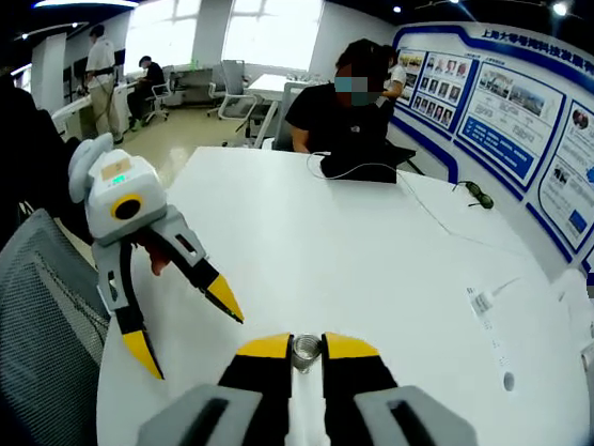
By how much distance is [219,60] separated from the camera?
3237 millimetres

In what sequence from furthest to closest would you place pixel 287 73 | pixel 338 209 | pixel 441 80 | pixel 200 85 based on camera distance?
pixel 287 73
pixel 200 85
pixel 441 80
pixel 338 209

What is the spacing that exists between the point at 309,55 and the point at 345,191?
4.22m

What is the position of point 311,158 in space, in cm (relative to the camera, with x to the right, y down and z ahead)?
(4.0, -18.3, 62.3)

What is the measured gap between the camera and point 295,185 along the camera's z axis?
0.50m

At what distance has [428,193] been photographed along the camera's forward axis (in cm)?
61.8

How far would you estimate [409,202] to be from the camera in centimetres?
53.8

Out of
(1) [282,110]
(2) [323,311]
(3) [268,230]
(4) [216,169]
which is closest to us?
(2) [323,311]

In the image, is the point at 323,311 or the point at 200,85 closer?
the point at 323,311

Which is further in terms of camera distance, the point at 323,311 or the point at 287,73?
the point at 287,73

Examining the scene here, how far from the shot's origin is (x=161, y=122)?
2960mm

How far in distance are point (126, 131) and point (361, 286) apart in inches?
154.81

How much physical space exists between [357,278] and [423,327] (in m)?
0.13

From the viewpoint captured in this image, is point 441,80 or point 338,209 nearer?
point 338,209

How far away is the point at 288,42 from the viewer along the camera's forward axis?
10.447 ft

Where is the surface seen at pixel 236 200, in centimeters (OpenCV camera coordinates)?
(-11.6, -4.3, 42.2)

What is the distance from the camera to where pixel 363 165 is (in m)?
0.56

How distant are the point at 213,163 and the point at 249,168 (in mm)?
96

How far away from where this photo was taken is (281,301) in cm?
27.8

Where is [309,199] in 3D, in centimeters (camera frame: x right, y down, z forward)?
(2.5, -4.9, 46.4)

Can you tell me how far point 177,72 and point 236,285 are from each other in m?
4.45

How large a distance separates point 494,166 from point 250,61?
418.1 centimetres

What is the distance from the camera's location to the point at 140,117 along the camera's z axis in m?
2.69
